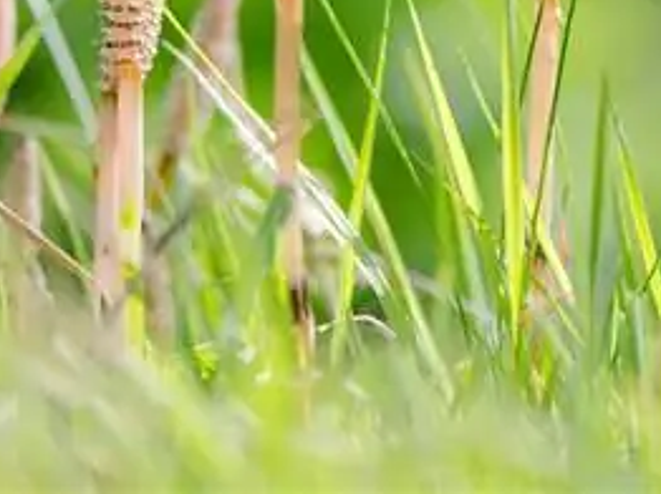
### The thin grass leaf at <362, 182> — how wide is it in reality? (Unit: cm) Reply in plain English.
The physical width of the thin grass leaf at <362, 182> comes out to 0.3 centimetres.

